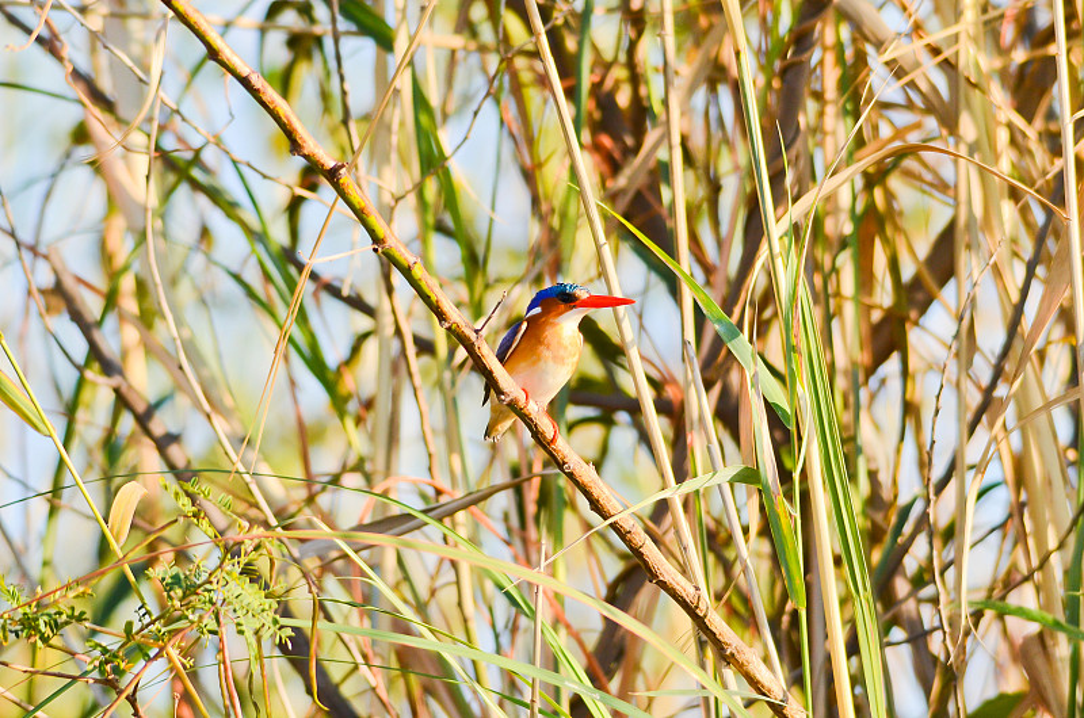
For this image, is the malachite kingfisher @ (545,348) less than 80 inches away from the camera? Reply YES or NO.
YES
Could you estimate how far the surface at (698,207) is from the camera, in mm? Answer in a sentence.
From where the picture was taken, the surface at (698,207) is about 877 millimetres away.
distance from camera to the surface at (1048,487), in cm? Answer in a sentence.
Looking through the camera, the surface at (1048,487) is about 66.9 centimetres away.
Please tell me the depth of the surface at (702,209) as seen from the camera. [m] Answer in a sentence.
The z-distance from the camera to the surface at (702,209) is 0.894 metres.
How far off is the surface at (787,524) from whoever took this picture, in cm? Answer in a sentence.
The surface at (787,524) lies at roughly 56.1 centimetres from the camera.
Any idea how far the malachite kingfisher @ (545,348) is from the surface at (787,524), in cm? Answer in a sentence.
The distance separating the malachite kingfisher @ (545,348) and the surface at (787,524) is roughly 32.5 centimetres.
